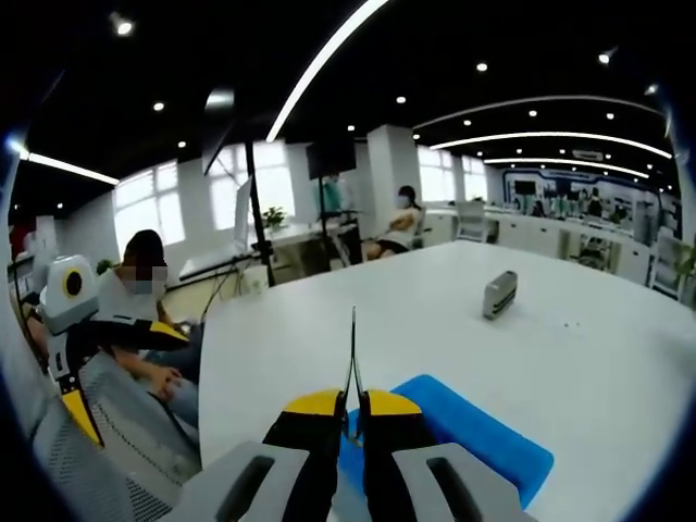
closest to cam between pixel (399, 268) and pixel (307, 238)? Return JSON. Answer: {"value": "pixel (399, 268)"}
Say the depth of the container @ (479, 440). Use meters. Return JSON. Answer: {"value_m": 0.15}
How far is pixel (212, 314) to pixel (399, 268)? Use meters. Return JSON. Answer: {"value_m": 0.59}
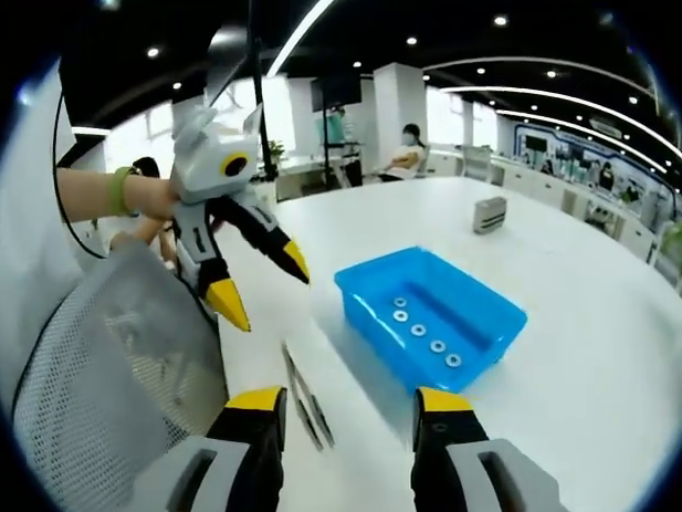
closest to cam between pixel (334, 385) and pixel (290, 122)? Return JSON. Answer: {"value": "pixel (334, 385)"}
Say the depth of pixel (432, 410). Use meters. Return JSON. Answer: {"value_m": 0.07}
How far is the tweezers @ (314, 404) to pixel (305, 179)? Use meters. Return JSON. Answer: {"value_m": 2.85}
